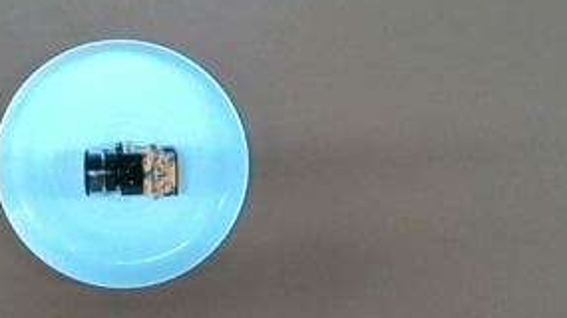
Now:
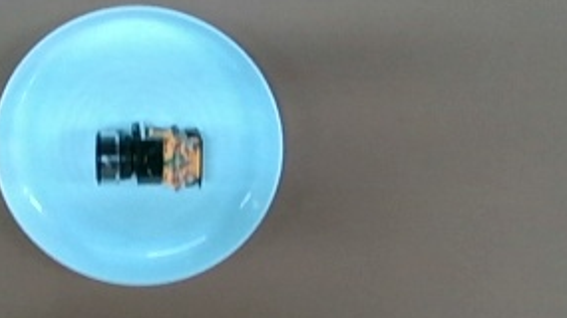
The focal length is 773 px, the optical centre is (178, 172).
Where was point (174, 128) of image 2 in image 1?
[152, 146]
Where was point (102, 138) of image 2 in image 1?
[89, 155]
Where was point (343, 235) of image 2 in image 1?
[308, 239]
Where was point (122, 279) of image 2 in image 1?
[111, 283]
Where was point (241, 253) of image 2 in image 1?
[218, 259]
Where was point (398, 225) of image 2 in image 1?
[357, 229]
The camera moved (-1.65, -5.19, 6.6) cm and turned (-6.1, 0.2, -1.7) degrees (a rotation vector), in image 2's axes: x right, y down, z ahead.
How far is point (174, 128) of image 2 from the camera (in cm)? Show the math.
Same point in image 1: (152, 146)
Lens distortion: small
Without the rotation = (152, 146) rotated by (6.1, -0.2, 1.7) degrees = (151, 62)
Parallax in y = 62 − 128 = -66 px
Pixels from centre = 62 − 172 = -110 px
Depth = (focal length × move down − pixels from centre × move ahead) / parallax = (773 × (-5.19) − (-110) × 6.6) / (-66) = (-4011.87 − (-726)) / (-66) = -3285.87 / (-66) = 49.8 cm
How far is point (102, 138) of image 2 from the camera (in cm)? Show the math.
Same point in image 1: (89, 155)
Lens distortion: small
Without the rotation = (89, 155) rotated by (6.1, -0.2, 1.7) degrees = (87, 69)
Parallax in y = 69 − 138 = -69 px
Pixels from centre = 69 − 172 = -103 px
Depth = (focal length × move down − pixels from centre × move ahead) / parallax = (773 × (-5.19) − (-103) × 6.6) / (-69) = (-4011.87 − (-679.8)) / (-69) = -3332.07 / (-69) = 48.3 cm
